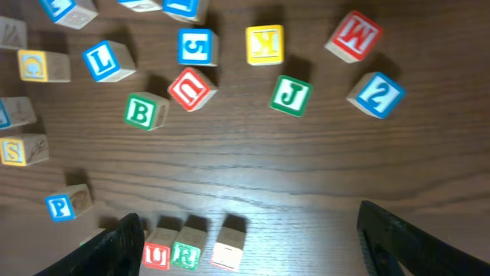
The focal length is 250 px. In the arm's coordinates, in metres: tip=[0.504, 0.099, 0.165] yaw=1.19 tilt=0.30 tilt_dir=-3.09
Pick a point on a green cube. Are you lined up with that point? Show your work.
Green cube: at (293, 90)
Where the gripper would land: (264, 145)
Gap right in the image ~ 0.026 m
Gap up in the image ~ 0.056 m
Image right, in the arm's axes = (cos(yaw), sin(yaw)) = (cos(1.19), sin(1.19)) = (0.372, 0.928)
Image up, in the arm's axes = (-sin(yaw), cos(yaw)) = (-0.928, 0.372)
Move = gap right * image right + gap up * image up = 0.026 * (0.372, 0.928) + 0.056 * (-0.928, 0.372) = (-0.042, 0.045) m
New position = tip + move = (0.504, 0.099) + (-0.042, 0.045) = (0.462, 0.144) m
Distance to move = sqrt((-0.042)**2 + 0.045**2) = 0.062 m
Lined up (within 0.02 m)? 0.062 >= 0.02, so no
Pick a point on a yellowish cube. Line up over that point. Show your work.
Yellowish cube: at (264, 35)
Where the gripper would land: (264, 145)
Gap right in the image ~ 0.000 m
Gap up in the image ~ 0.101 m
Image right, in the arm's axes = (cos(yaw), sin(yaw)) = (cos(1.19), sin(1.19)) = (0.372, 0.928)
Image up, in the arm's axes = (-sin(yaw), cos(yaw)) = (-0.928, 0.372)
Move = gap right * image right + gap up * image up = 0.000 * (0.372, 0.928) + 0.101 * (-0.928, 0.372) = (-0.094, 0.038) m
New position = tip + move = (0.504, 0.099) + (-0.094, 0.038) = (0.410, 0.137) m
Distance to move = sqrt((-0.094)**2 + 0.038**2) = 0.101 m
Lined up already (within 0.02 m)? 0.101 >= 0.02, so no
